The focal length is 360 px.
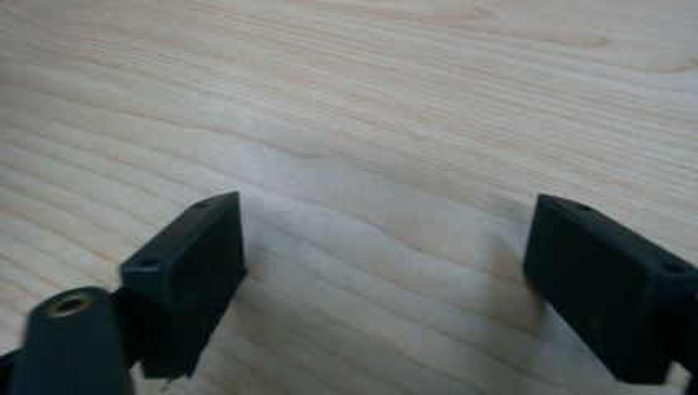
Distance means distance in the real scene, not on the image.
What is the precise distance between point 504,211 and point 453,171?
0.065 ft

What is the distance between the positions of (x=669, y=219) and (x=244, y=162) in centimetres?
13.3

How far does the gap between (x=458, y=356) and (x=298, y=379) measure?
0.04 meters

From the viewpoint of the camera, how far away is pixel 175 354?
0.06 m

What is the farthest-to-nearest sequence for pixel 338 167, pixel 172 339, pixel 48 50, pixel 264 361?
pixel 48 50
pixel 338 167
pixel 264 361
pixel 172 339

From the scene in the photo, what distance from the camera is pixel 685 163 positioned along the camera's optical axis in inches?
4.59

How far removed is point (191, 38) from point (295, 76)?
50mm

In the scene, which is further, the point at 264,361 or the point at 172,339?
the point at 264,361

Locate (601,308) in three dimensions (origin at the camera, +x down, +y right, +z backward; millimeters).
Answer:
(21, 48, -67)

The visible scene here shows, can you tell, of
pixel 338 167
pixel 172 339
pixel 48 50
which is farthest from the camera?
pixel 48 50

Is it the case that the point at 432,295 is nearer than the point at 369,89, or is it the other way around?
the point at 432,295

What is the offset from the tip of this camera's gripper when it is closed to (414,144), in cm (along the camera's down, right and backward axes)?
(-2.4, 1.3, -0.9)

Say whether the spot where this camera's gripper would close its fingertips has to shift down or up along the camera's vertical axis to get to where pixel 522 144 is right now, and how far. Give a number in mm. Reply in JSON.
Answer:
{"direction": "up", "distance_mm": 24}

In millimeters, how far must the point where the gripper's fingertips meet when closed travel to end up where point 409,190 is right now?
13

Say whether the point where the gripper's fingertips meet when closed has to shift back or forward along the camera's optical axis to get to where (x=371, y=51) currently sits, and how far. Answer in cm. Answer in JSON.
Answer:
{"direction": "forward", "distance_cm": 3.0}

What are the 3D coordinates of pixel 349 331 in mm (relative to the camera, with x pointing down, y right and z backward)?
(35, 0, -93)

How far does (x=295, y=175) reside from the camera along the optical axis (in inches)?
4.56

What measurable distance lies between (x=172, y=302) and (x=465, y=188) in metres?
0.09

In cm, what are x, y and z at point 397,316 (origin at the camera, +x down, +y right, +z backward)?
(3.2, 1.3, -9.5)

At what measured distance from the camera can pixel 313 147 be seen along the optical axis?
0.12m

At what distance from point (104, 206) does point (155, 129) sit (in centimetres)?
3.2

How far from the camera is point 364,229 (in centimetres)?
10.7

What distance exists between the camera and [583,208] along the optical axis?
7.9 cm

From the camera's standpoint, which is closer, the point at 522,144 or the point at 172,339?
the point at 172,339

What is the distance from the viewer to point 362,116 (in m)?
0.13

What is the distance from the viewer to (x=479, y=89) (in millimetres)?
132

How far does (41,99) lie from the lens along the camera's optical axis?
0.13m
